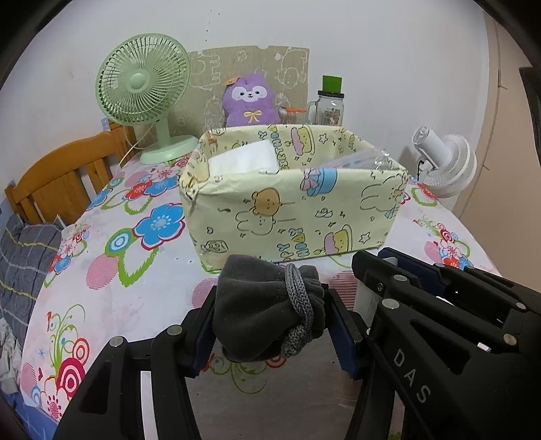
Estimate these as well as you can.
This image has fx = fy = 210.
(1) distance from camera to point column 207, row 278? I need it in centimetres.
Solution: 19.3 cm
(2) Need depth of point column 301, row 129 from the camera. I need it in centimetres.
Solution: 25.3 cm
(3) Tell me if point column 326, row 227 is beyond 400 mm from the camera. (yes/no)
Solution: no
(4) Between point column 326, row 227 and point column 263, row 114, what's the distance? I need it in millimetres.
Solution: 409 mm
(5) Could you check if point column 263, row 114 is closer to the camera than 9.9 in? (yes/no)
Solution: no
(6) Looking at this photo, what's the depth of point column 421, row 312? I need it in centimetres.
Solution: 6.2 cm
